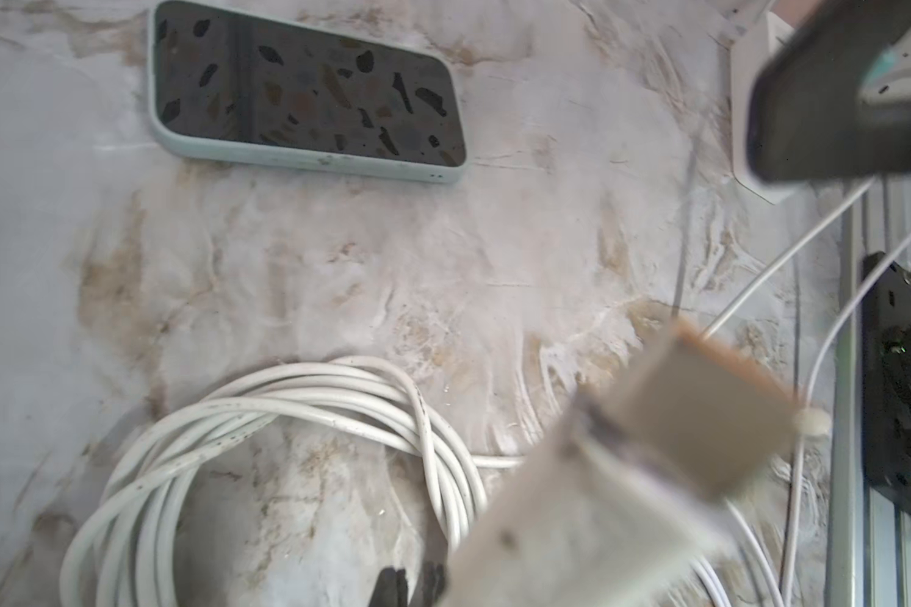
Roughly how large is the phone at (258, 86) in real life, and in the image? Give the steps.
Physical size ≈ 14.8 cm
Opposite edges: (148, 74), (459, 109)
Size in the image = √((459 − 148)² + (109 − 74)²) = 313 px
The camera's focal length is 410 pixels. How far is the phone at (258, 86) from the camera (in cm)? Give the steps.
Distance = focal length × physical size / size in the image = 410 × 14.8 / 313 = 19.4 cm
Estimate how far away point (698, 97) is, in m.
0.339
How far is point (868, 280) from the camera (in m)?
0.325
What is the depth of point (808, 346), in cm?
29.4
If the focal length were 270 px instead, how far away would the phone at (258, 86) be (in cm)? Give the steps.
Distance = focal length × physical size / size in the image = 270 × 14.8 / 313 = 12.8 cm
